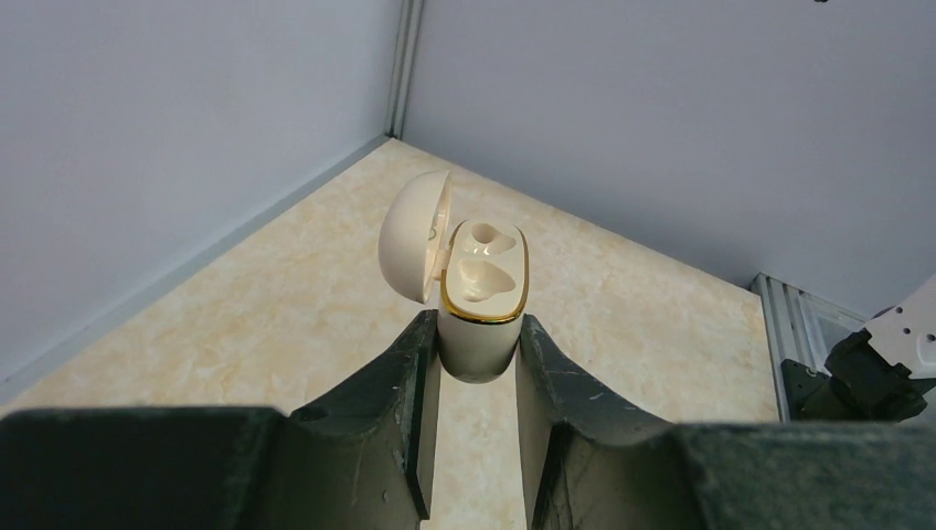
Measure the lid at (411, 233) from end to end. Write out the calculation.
Actual span ≈ 3.3 cm
Opposite edges: (397, 292), (427, 174)
Apparent span = √((427 − 397)² + (292 − 174)²) = 122 px
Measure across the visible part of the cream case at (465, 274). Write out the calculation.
Actual span ≈ 5.0 cm
Opposite edges: (406, 186), (514, 346)
Apparent span = √((514 − 406)² + (346 − 186)²) = 193 px
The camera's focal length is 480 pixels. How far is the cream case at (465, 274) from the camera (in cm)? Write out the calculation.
Distance from the camera = focal length × actual span ÷ apparent span = 480 × 5.0 ÷ 193 = 12.4 cm
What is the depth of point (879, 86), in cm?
64.5
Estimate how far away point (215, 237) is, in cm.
60.5
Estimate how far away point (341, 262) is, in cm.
61.5
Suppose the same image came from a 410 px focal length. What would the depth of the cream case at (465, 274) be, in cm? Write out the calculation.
Distance from the camera = focal length × actual span ÷ apparent span = 410 × 5.0 ÷ 193 = 10.6 cm
